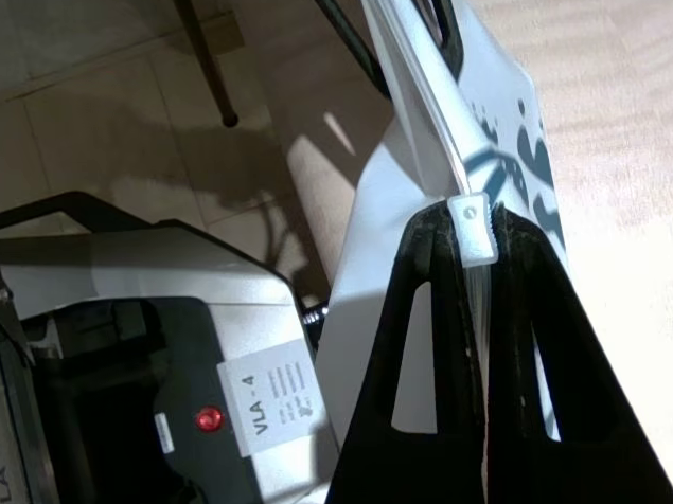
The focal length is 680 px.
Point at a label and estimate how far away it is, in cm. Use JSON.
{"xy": [277, 411], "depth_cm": 72.2}
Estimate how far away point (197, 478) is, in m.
0.714
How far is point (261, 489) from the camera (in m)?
0.710
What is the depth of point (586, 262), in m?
0.241
